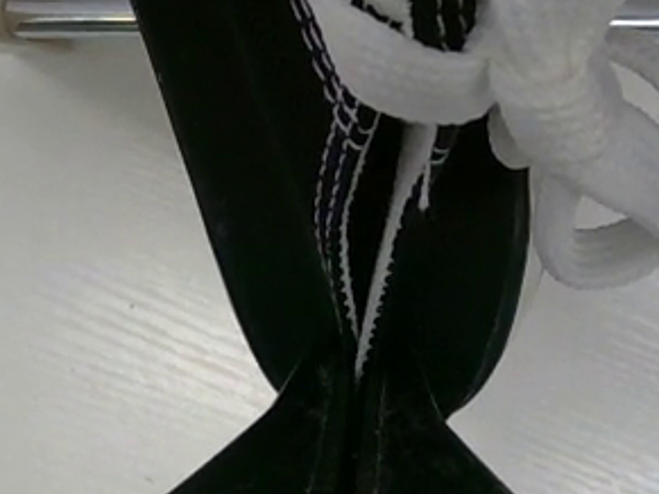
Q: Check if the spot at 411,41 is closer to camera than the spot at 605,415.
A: Yes.
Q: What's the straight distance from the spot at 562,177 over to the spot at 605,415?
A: 5.4in.
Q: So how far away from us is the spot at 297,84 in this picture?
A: 5.1in.
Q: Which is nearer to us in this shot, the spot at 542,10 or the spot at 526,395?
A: The spot at 542,10.
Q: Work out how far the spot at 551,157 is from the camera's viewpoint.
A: 4.3in.
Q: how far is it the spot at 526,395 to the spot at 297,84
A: 5.4in.
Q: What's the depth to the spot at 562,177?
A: 4.4in.
